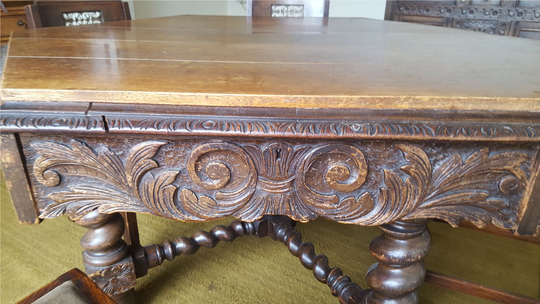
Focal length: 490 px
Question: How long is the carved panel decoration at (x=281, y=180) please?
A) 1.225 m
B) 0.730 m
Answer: B)

